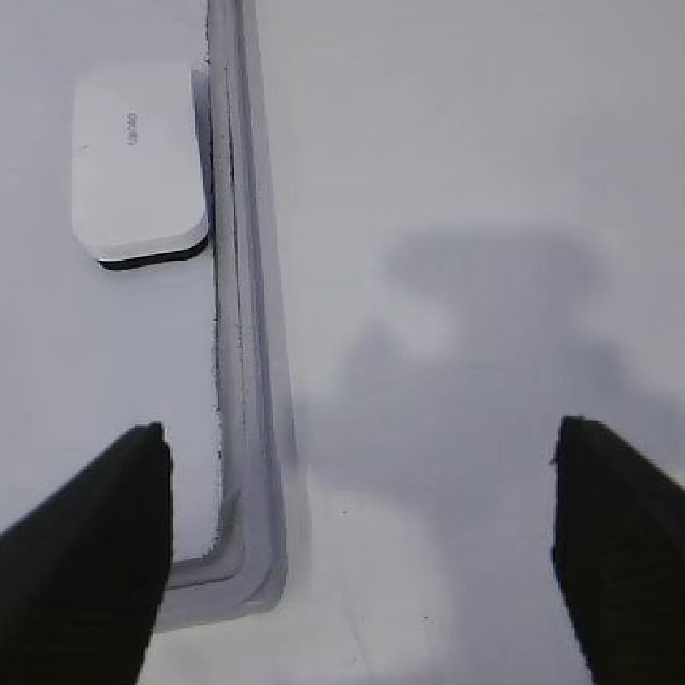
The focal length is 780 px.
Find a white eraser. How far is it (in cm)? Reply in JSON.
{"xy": [139, 213], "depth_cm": 36.9}
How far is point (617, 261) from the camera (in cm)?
39.3
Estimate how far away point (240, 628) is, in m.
0.298
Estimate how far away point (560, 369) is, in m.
0.358
